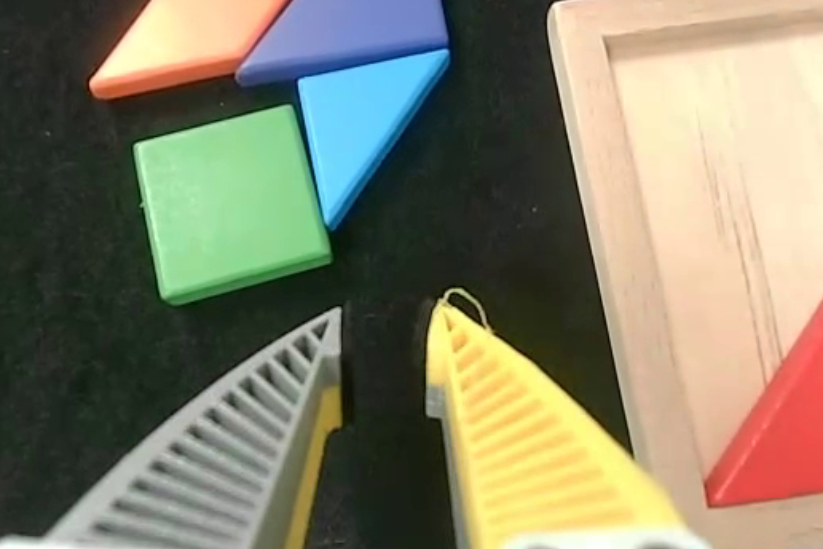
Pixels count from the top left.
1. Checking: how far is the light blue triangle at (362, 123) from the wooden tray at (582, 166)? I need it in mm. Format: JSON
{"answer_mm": 48}
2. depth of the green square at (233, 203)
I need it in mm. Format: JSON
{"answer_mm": 146}
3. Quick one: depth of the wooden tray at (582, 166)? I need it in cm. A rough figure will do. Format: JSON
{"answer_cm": 16}
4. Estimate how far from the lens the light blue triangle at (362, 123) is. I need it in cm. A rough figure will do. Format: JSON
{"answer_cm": 15}
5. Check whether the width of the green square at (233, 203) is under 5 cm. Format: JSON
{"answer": true}
